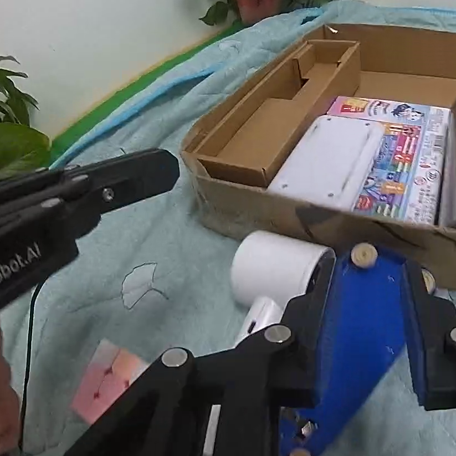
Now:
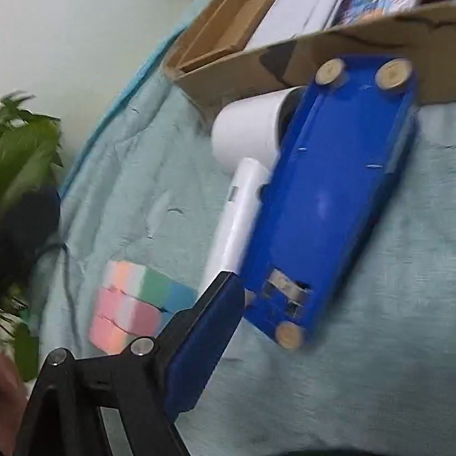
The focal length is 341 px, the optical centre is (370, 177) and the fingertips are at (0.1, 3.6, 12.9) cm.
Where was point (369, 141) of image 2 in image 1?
[388, 328]
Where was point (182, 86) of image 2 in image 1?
[199, 182]
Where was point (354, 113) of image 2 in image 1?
[377, 294]
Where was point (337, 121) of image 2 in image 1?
[362, 297]
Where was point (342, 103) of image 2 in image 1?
[367, 281]
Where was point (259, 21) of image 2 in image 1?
[289, 150]
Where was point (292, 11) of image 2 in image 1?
[327, 159]
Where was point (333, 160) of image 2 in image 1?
[354, 333]
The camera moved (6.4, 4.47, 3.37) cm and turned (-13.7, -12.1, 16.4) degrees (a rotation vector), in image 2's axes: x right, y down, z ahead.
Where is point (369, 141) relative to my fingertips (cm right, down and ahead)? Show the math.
Match in image 1: (388, 328)
Lens distortion: noticeable, but triangulation still works here
Corrected for the turn = (388, 328) rotated by (13.7, 12.1, -16.4) degrees = (488, 223)
Disparity in x = 488 - 369 = 119 px
Pixels from centre = 488 - 370 = 118 px
Depth = (focal length · move right - pixels from centre · move ahead) / disparity = (341 · 6.4 - 118 · 3.37) / 119 = (2182.4 - 397.66) / 119 = 1784.74 / 119 = 15.0 cm
Right of the camera = (x - centre x) · depth / focal length = (369 - 370) · 15.0 / 341 = 0.0 cm
Down from the camera = (y - centre y) · depth / focal length = (141 - 177) · 15.0 / 341 = -1.6 cm
Offset = (right, down, depth) - fingertips = (0.0, -1.6, 15.0) - (0.1, 3.6, 12.9) = (-0.1, -5.2, 2.1) cm
Between the fingers? no
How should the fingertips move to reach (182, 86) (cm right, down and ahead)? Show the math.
Match in image 1: (199, 182)
Lens distortion: too large to triangulate
Estimated depth ≈ 22.4 cm
Right of the camera ≈ -14.4 cm
Down from the camera ≈ -6.9 cm
Offset = (right, down, depth) - fingertips = (-14.4, -6.9, 22.4) - (0.1, 3.6, 12.9) = (-14.5, -10.5, 9.5) cm
Between the fingers? no
